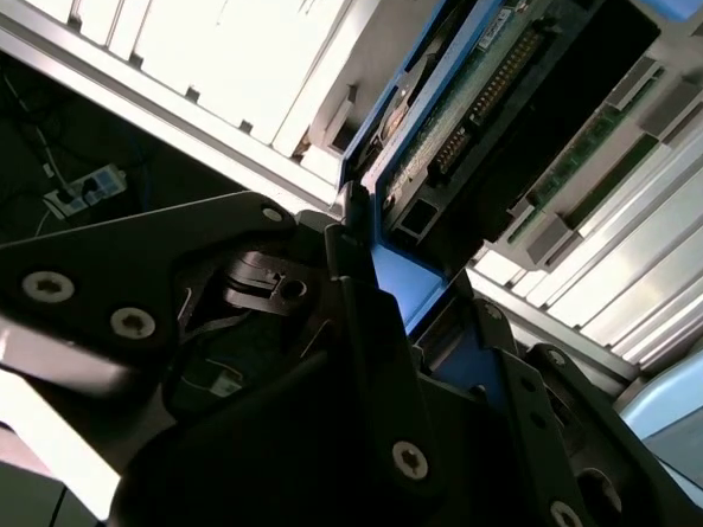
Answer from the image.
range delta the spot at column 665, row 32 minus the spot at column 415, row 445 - 8.2 inches.
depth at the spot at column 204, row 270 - 3.7 inches.
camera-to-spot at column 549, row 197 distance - 12.2 inches.
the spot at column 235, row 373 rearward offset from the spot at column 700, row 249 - 45.7 inches.
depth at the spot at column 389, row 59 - 11.5 inches.
